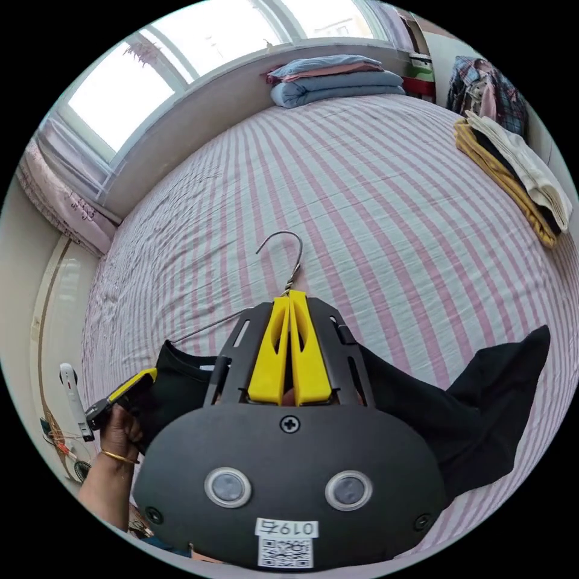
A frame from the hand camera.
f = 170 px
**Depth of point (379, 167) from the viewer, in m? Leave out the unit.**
0.245

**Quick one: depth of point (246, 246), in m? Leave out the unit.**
0.277

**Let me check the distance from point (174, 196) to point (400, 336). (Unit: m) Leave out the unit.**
0.876

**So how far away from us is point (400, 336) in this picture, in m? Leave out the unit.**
0.159

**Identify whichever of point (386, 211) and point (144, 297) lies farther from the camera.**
point (144, 297)

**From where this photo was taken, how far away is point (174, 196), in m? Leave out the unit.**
0.557

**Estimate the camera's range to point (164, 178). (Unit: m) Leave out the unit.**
0.888

